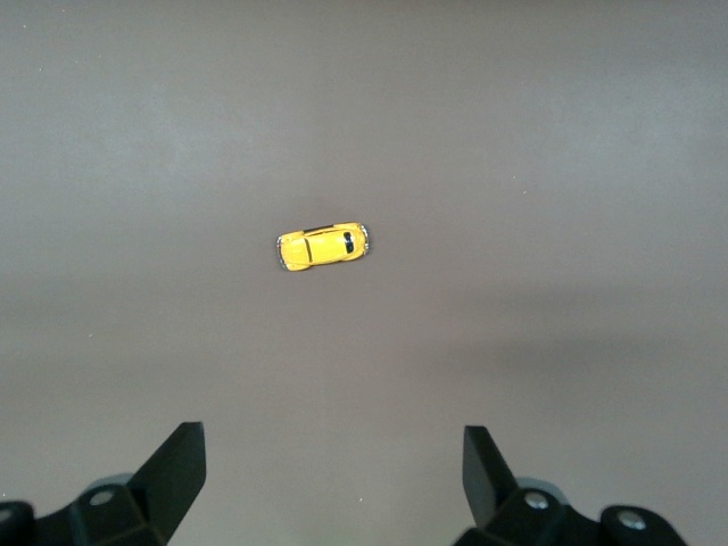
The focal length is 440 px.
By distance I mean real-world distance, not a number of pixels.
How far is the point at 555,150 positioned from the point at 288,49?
0.350m

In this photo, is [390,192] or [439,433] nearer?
[390,192]

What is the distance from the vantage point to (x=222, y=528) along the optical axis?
62.8cm

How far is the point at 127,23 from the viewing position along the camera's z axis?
1.715 feet

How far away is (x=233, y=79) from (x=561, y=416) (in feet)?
2.009

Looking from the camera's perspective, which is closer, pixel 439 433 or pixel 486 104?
pixel 486 104

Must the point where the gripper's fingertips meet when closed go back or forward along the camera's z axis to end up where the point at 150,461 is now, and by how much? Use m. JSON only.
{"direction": "back", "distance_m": 0.040}

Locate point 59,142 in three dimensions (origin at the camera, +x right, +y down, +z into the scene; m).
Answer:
(-0.384, -0.165, 0.545)

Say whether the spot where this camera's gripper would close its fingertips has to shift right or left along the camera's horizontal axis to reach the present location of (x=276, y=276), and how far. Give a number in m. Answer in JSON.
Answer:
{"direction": "left", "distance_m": 0.106}

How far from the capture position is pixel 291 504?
2.040ft

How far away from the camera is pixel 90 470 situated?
0.614 metres

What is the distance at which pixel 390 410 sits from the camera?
0.599m

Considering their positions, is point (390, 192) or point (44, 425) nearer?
point (390, 192)

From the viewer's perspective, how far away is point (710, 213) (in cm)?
55.5

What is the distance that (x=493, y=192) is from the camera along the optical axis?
553mm

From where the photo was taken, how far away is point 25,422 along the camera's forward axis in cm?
60.3

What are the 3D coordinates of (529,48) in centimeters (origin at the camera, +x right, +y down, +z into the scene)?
(19.6, -27.3, 52.6)

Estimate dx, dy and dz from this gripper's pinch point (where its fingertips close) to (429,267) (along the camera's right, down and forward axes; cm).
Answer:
(9.1, -6.9, 40.5)

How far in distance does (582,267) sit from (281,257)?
390mm

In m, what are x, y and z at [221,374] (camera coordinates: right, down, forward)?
(-0.196, 0.135, 0.592)

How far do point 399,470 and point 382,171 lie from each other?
0.408 m

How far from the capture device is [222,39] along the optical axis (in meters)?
0.525

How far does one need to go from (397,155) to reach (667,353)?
445 mm

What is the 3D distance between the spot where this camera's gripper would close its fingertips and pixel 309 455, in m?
0.490

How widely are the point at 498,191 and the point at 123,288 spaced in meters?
0.501
